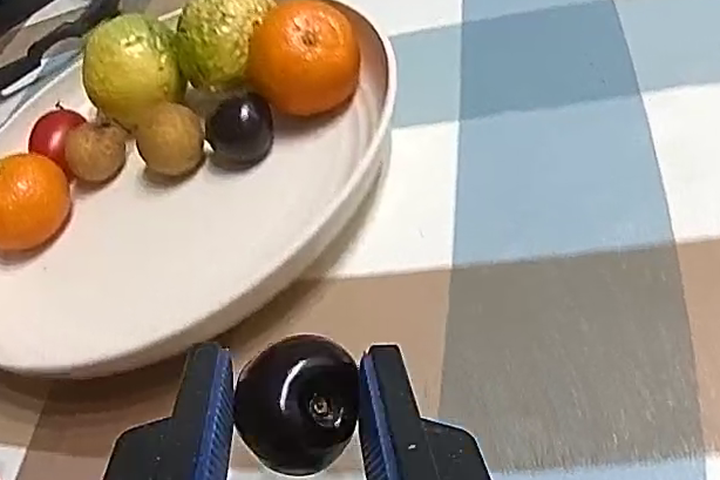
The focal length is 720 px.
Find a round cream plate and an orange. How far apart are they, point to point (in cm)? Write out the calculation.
Round cream plate: at (156, 265), depth ≈ 24.9 cm
Orange: at (306, 59), depth ≈ 24.9 cm
Difference across the image ≈ 8.9 cm
Depth difference = 24.9 - 24.9 = 0.0 cm
Straight-line distance = sqrt(difference across the image^2 + depth difference^2) = sqrt(8.9^2 + 0.0^2) = 8.9 cm
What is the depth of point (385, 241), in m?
0.221
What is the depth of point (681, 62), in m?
0.225
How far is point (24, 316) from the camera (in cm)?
25.3
